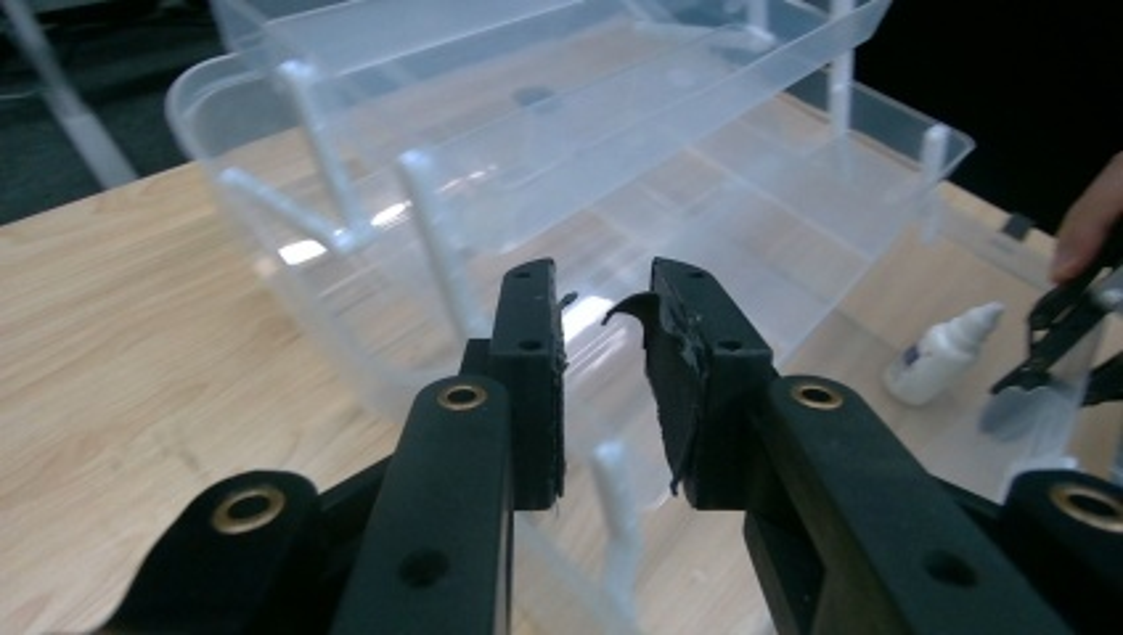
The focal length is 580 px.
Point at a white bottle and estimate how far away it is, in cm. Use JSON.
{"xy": [941, 355], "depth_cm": 33.5}
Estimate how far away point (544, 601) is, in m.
0.263
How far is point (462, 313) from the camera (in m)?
0.175
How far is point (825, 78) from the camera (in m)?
0.333
